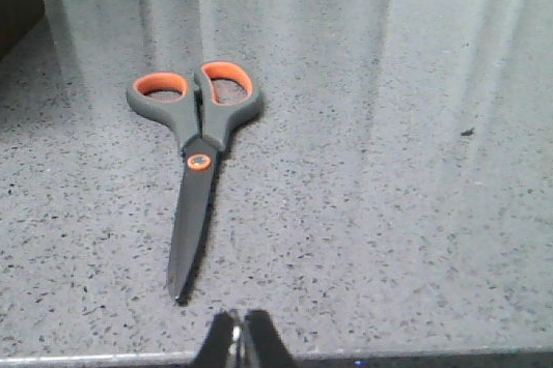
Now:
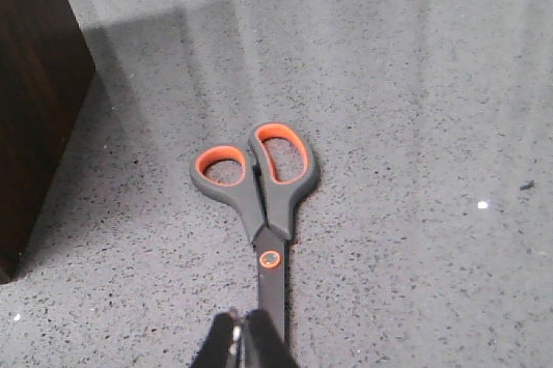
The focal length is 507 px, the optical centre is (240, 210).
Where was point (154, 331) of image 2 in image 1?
[55, 218]
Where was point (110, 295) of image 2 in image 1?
[11, 185]
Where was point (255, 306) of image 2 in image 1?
[175, 205]
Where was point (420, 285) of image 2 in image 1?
[353, 199]
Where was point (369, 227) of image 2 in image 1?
[308, 152]
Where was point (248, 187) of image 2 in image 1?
[186, 105]
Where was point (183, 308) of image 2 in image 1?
[93, 201]
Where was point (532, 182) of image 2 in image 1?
[473, 131]
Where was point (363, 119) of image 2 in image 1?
[313, 73]
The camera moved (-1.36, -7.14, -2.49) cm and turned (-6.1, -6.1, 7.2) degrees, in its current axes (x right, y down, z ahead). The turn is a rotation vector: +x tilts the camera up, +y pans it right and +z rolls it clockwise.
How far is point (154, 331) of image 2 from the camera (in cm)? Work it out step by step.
Same point in image 1: (55, 218)
Lens distortion: small
Corrected for the turn = (55, 218) rotated by (6.1, 6.1, -7.2) degrees = (113, 184)
Shift in y = 184 - 331 = -147 px
Pixels from centre = 184 - 210 = -26 px
Depth = (focal length * move down - pixels from centre * move ahead) / shift = (507 * (-7.14) - (-26) * (-2.49)) / (-147) = (-3619.98 - 64.74) / (-147) = -3684.72 / (-147) = 25.1 cm
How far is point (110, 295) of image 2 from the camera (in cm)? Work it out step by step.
Same point in image 1: (11, 185)
Lens distortion: small
Corrected for the turn = (11, 185) rotated by (6.1, 6.1, -7.2) degrees = (67, 157)
Shift in y = 157 - 295 = -138 px
Pixels from centre = 157 - 210 = -53 px
Depth = (focal length * move down - pixels from centre * move ahead) / shift = (507 * (-7.14) - (-53) * (-2.49)) / (-138) = (-3619.98 - 131.97) / (-138) = -3751.95 / (-138) = 27.2 cm
